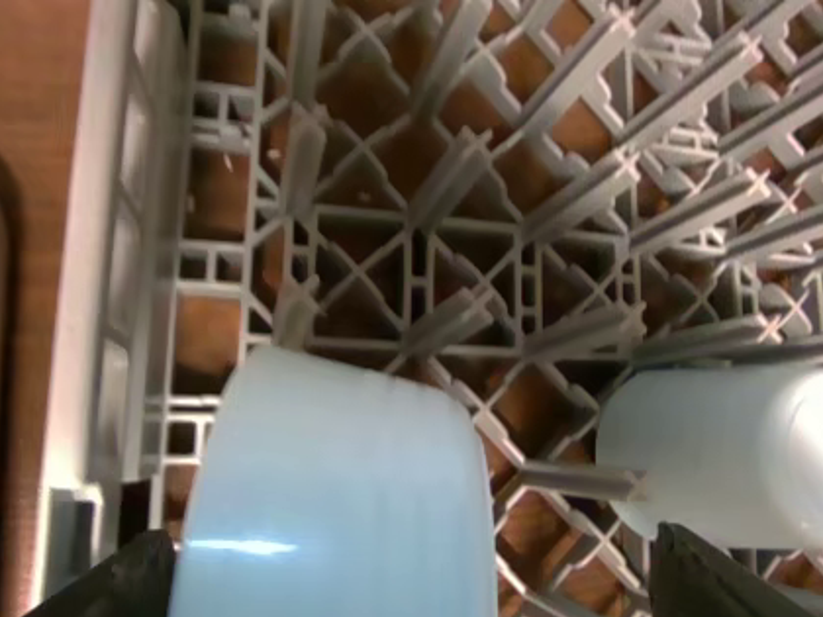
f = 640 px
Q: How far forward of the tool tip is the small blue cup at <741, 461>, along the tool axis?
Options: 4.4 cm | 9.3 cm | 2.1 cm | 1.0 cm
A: 9.3 cm
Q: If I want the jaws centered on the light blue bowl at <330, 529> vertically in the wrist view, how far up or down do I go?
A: Up 1.4 cm.
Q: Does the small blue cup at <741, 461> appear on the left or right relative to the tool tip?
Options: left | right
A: right
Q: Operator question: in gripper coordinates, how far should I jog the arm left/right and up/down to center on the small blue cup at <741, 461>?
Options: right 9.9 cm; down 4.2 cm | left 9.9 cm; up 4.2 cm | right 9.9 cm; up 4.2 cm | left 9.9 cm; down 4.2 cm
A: right 9.9 cm; down 4.2 cm
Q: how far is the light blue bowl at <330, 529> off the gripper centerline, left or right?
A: Left 1.2 cm.
